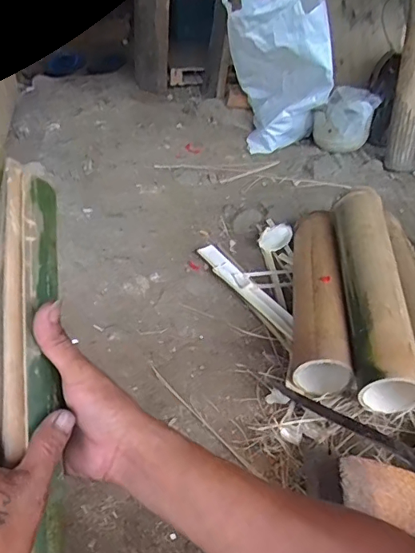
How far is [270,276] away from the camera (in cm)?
114.1

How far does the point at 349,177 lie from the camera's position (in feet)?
4.815

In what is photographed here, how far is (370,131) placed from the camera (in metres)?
1.570

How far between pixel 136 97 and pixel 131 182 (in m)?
0.503

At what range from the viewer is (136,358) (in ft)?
2.976

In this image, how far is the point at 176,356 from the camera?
0.948m

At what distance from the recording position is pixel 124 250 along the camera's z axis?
1.137 metres

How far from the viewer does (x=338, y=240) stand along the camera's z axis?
1027 mm

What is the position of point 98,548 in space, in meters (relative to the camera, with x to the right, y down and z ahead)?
(-0.149, 0.374, 0.625)

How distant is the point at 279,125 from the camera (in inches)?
58.40

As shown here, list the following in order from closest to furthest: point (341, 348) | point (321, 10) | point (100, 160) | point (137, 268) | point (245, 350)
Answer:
point (341, 348)
point (245, 350)
point (137, 268)
point (321, 10)
point (100, 160)

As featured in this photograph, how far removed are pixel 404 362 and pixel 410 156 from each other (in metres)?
0.962

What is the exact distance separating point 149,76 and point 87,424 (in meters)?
1.619

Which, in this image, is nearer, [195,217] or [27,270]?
[27,270]

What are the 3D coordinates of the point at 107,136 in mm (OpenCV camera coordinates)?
(-303, -419, 1497)

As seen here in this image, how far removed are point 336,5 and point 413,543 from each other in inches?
64.08

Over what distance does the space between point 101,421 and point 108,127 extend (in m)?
1.352

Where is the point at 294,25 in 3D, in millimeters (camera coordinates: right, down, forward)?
(212, -616, 1291)

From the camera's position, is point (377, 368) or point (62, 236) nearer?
point (377, 368)

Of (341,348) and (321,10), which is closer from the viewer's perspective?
(341,348)

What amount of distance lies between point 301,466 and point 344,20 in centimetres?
138.3

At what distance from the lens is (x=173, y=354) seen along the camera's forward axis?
37.55 inches

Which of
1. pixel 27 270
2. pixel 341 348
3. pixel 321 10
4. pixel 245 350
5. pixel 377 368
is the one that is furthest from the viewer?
pixel 321 10
